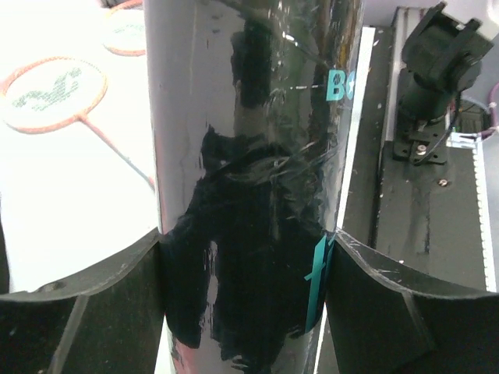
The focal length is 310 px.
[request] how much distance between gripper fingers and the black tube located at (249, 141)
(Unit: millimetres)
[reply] Looks like 73 mm.
